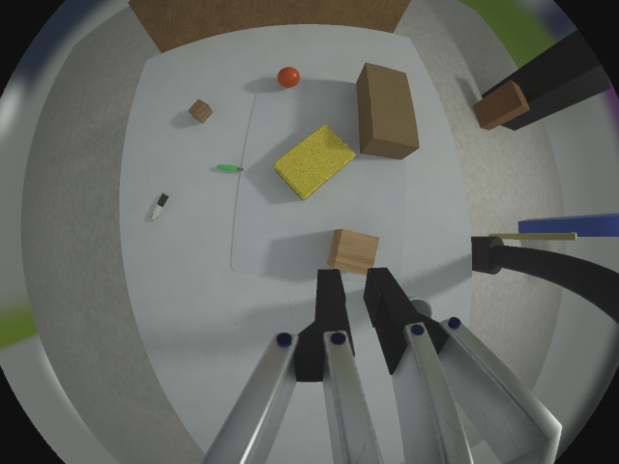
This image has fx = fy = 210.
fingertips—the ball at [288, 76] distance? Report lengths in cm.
36.0 cm
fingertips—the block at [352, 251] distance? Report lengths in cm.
18.7 cm
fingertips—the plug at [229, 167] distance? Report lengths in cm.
29.4 cm
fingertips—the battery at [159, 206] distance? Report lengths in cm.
35.6 cm
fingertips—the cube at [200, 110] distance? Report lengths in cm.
37.4 cm
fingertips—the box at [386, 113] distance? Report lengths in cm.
29.6 cm
